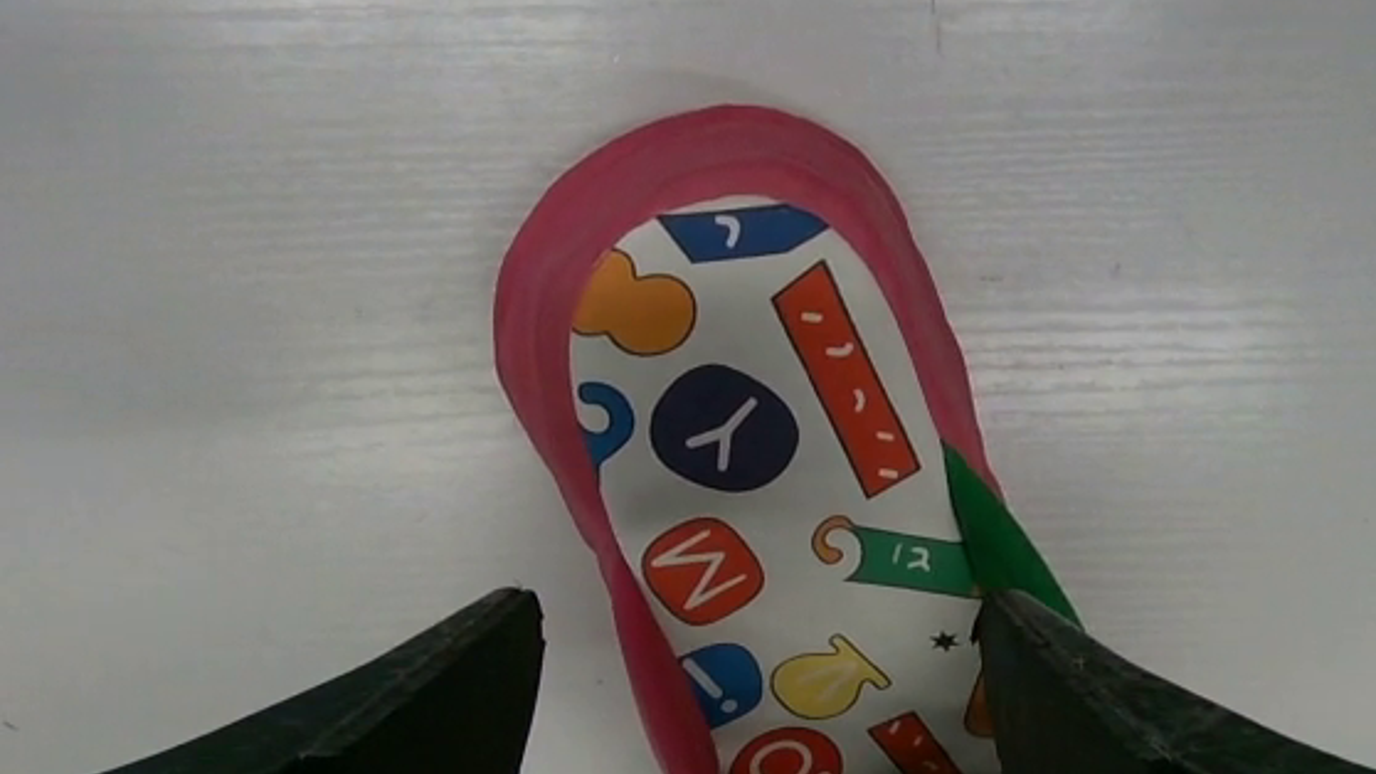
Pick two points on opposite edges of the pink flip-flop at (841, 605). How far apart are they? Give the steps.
Actual size ≈ 7.0 cm
Endpoints: (633, 680), (969, 559)
Size in the image = √((969 − 633)² + (680 − 559)²) = 357 px
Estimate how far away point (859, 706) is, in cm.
21.1
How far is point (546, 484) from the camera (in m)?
0.215
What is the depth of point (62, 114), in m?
0.175
